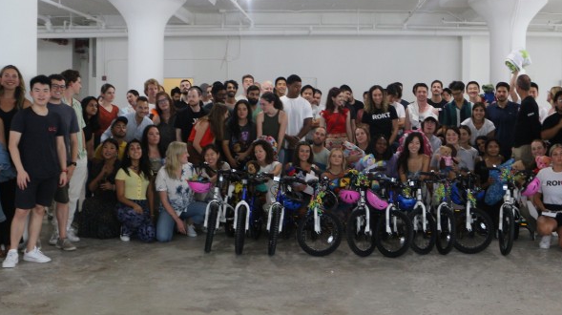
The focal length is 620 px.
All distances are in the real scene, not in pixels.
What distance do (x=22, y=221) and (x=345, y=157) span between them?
125 inches

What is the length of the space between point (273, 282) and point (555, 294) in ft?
7.06

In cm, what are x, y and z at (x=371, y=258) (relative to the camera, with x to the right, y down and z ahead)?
(84, 93, 568)

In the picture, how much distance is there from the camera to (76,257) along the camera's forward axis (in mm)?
5816

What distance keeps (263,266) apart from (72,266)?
165 cm

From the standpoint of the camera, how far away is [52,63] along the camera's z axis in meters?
17.1

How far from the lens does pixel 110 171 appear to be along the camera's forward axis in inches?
259

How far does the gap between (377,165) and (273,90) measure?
9.60ft

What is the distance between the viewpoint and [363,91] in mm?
15363

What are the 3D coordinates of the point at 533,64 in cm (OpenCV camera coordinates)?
(640, -235, 1521)

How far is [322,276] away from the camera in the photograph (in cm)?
509

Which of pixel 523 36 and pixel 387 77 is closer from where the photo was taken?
pixel 523 36

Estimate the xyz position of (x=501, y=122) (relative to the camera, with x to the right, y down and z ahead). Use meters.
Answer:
(2.63, -0.42, 7.22)

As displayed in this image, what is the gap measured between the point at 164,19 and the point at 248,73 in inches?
129

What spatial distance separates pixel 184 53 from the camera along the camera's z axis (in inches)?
620

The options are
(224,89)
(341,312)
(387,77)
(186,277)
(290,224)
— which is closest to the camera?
(341,312)

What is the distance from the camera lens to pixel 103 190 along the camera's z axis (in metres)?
6.65

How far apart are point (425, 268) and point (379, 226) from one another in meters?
0.60

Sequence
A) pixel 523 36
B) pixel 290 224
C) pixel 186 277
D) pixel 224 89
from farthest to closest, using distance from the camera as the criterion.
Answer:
pixel 523 36 → pixel 224 89 → pixel 290 224 → pixel 186 277

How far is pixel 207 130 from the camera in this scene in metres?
7.08

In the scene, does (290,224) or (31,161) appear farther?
(290,224)

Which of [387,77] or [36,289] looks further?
[387,77]

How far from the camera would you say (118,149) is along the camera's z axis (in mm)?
6695
